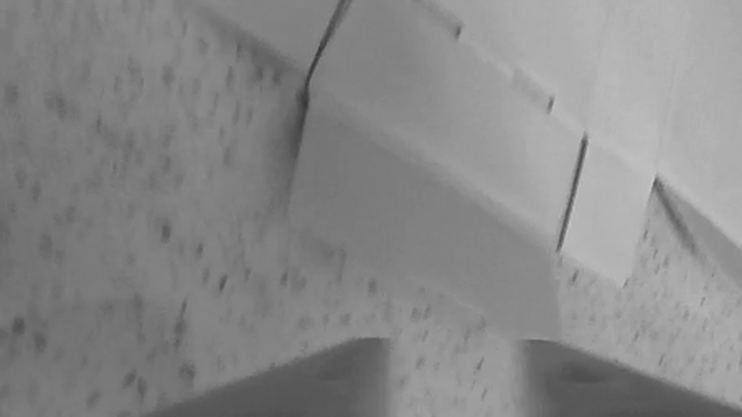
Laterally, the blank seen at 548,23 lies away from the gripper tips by 1.2 in right.
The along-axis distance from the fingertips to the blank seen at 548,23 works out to 6.0 in.
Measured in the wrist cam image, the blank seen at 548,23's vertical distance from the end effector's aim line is 0.2 in up.
